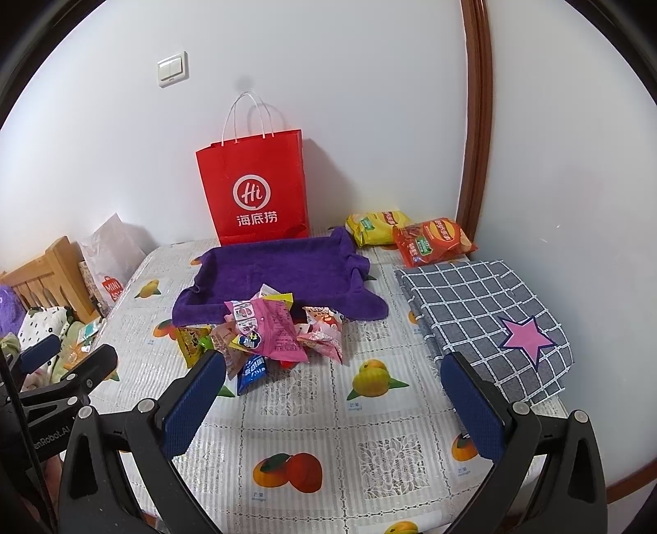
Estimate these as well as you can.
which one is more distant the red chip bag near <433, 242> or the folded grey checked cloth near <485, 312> The red chip bag.
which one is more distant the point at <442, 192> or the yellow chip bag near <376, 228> The point at <442, 192>.
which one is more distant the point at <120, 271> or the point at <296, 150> The point at <120, 271>.
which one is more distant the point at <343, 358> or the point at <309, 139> The point at <309, 139>.
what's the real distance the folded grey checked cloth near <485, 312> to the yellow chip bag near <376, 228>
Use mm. 316 millimeters.
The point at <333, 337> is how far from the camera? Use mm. 343 millimeters.
